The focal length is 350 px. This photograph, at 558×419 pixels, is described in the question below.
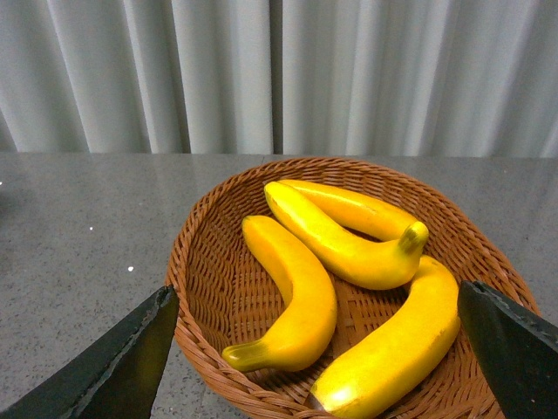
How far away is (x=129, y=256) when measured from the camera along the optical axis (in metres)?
0.38

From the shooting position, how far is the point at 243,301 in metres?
0.31

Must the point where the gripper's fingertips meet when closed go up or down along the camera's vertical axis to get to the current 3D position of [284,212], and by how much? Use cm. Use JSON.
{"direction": "up", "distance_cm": 2.4}

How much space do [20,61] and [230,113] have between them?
1.184ft

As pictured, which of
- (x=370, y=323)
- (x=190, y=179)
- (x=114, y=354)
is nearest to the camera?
(x=114, y=354)

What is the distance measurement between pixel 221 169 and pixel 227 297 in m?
0.32

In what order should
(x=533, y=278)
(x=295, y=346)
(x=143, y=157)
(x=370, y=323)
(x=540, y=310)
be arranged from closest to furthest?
(x=295, y=346), (x=370, y=323), (x=540, y=310), (x=533, y=278), (x=143, y=157)

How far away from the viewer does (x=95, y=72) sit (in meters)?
0.59

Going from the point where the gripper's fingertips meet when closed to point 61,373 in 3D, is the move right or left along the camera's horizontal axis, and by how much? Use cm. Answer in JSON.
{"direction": "left", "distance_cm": 5.0}

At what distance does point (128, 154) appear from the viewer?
25.82 inches

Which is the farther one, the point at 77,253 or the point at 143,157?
the point at 143,157

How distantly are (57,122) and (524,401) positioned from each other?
788 millimetres

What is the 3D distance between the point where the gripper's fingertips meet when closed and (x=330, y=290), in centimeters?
17.8

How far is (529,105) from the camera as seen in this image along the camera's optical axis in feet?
2.01

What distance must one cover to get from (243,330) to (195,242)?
0.09 m

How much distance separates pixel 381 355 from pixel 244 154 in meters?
0.49

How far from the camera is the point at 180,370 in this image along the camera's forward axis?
258 mm

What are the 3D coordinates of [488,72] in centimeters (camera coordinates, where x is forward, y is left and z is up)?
(58.5, -35.6, 24.1)

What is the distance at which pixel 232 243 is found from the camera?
36.5cm

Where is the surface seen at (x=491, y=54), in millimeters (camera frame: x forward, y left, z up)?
(571, -352, 265)

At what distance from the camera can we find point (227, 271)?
331 mm

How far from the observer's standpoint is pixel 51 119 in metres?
0.65

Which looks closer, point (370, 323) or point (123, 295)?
point (370, 323)

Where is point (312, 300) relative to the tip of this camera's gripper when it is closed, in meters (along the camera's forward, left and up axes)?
(0.153, -0.016, -0.041)

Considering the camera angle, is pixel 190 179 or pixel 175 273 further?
pixel 190 179

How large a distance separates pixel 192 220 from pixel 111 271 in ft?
0.37

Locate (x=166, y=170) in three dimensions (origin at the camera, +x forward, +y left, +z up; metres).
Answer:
(0.583, 0.189, 0.072)
